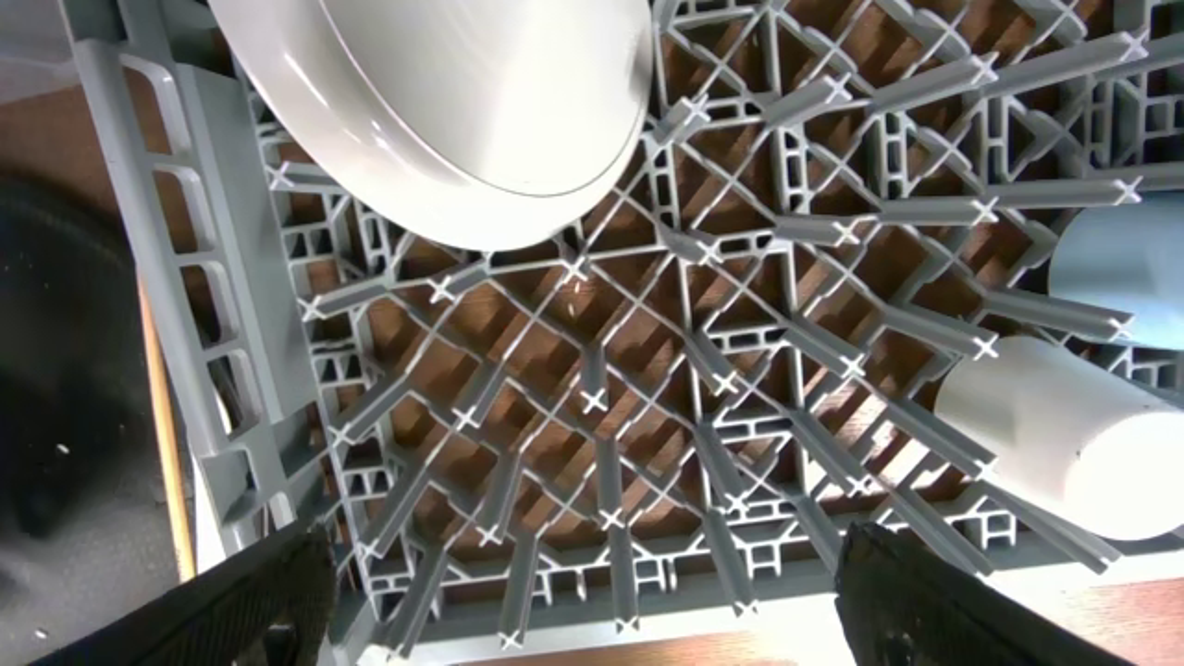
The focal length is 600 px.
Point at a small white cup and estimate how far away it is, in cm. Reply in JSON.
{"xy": [1062, 444], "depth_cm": 24.4}
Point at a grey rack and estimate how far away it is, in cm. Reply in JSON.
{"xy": [611, 444], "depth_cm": 32.7}
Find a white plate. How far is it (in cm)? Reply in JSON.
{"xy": [444, 111], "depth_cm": 17.7}
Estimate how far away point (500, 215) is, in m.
0.20
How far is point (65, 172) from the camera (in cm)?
31.8
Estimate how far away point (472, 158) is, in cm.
18.6
